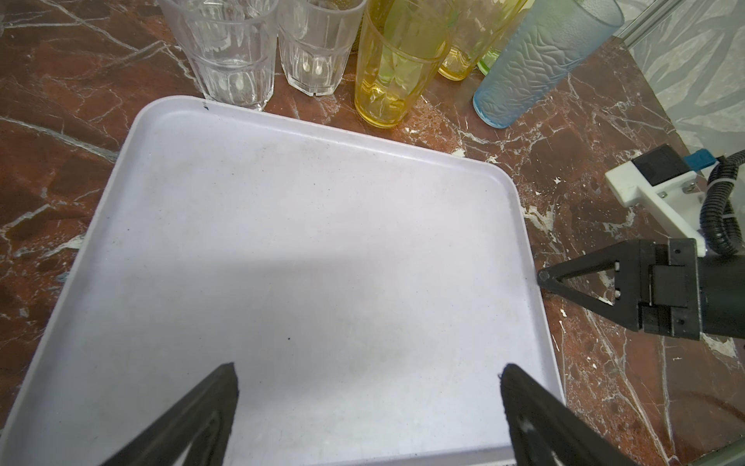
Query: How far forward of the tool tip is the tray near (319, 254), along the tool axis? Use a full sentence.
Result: The remaining forward travel before the fingers are even with the tray is 13.5 centimeters.
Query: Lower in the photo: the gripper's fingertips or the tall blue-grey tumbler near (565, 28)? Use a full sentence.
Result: The gripper's fingertips are lower in the photo.
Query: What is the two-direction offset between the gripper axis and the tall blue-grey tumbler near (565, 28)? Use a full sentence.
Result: To line the gripper up with the tall blue-grey tumbler near (565, 28) in its own frame, it should move 19.0 centimeters to the right and 13.9 centimeters up.
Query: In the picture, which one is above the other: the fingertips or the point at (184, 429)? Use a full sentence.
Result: The fingertips appear above the point at (184, 429) in the picture.
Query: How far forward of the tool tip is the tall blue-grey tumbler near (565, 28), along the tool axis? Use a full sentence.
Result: The remaining forward travel before the fingers are even with the tall blue-grey tumbler is 24.3 centimeters.
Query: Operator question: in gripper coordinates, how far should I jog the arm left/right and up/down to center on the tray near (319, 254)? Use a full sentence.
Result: To line the gripper up with the tray near (319, 254) in its own frame, it should move 4.3 centimeters to the left and 3.1 centimeters down.
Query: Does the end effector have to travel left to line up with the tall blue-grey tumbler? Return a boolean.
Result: false
